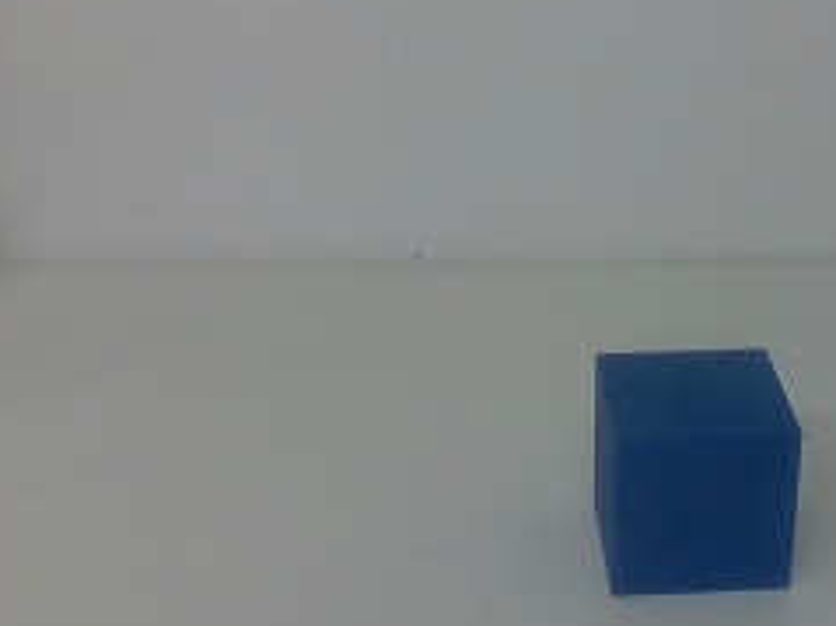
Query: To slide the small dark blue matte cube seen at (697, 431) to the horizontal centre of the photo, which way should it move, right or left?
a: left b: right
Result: a
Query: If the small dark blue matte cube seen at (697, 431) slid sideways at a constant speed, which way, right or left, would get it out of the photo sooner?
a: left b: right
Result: b
